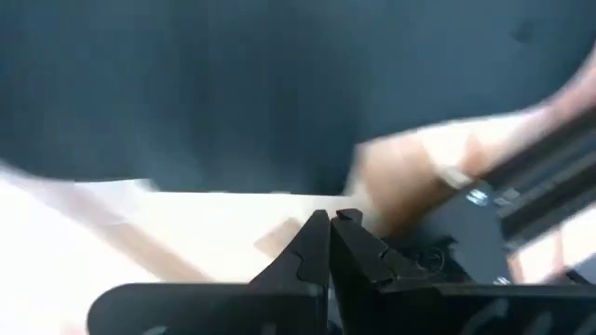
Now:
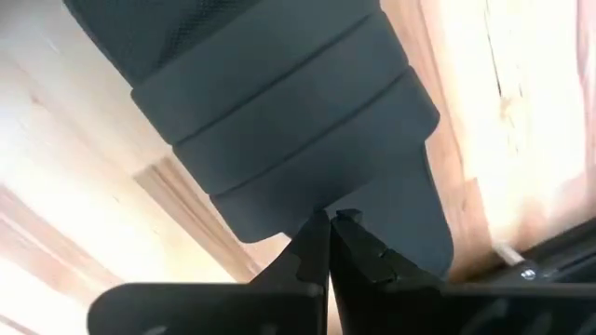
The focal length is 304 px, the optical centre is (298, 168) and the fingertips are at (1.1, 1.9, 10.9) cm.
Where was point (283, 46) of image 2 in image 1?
out of view
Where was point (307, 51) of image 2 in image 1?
out of view
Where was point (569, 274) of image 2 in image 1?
[532, 201]
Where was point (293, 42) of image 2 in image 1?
out of view
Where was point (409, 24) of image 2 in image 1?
out of view
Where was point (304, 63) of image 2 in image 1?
out of view
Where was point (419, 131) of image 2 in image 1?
out of view
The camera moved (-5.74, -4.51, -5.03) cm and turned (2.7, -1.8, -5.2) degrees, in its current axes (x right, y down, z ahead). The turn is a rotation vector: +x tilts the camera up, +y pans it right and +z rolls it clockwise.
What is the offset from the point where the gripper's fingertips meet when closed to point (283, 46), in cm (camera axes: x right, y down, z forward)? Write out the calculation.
Match in image 1: out of view, so can't triangulate
Depth ~ 11.2 cm
Right of the camera = (x - centre x) * depth / focal length = (283 - 298) * 11.2 / 304 = -0.6 cm
Down from the camera = (y - centre y) * depth / focal length = (46 - 168) * 11.2 / 304 = -4.5 cm
Offset = (right, down, depth) - fingertips = (-0.6, -4.5, 11.2) - (1.1, 1.9, 10.9) = (-1.7, -6.4, 0.3) cm
Between the fingers? no
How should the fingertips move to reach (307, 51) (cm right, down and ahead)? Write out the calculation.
Match in image 1: out of view, so can't triangulate
Depth ~ 11.3 cm
Right of the camera = (x - centre x) * depth / focal length = (307 - 298) * 11.3 / 304 = 0.3 cm
Down from the camera = (y - centre y) * depth / focal length = (51 - 168) * 11.3 / 304 = -4.3 cm
Offset = (right, down, depth) - fingertips = (0.3, -4.3, 11.3) - (1.1, 1.9, 10.9) = (-0.8, -6.2, 0.4) cm
Between the fingers? no
